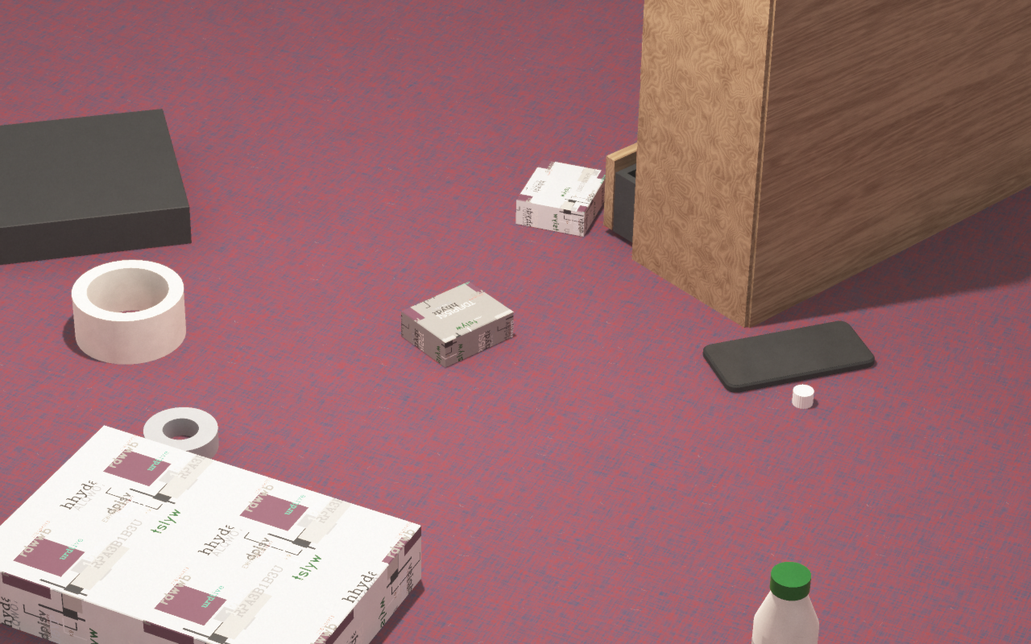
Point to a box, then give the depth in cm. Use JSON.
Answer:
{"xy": [457, 324], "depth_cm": 250.0}

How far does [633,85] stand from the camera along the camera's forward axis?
2940 mm

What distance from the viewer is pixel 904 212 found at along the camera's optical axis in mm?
2646

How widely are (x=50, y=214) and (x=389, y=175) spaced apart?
14.17 inches

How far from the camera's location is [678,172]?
8.354 ft

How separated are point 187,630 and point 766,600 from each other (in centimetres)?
44.8

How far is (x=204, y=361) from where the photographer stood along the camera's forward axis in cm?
249.4

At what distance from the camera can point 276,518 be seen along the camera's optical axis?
2.212 metres

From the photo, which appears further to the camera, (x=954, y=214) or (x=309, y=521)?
(x=954, y=214)

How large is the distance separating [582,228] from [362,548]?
599 mm

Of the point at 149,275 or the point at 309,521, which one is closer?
the point at 309,521

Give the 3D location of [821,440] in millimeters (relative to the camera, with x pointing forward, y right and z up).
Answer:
(2409, 273, -106)

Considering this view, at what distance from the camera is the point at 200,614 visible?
83.08 inches

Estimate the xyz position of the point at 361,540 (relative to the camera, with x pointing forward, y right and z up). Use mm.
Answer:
(2190, -125, -177)

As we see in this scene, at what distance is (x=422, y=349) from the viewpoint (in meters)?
2.512

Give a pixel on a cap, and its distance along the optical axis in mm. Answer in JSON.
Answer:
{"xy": [802, 396], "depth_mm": 2441}

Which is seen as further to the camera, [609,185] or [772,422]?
[609,185]

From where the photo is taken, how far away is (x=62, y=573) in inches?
84.60

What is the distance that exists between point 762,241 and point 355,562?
561 mm
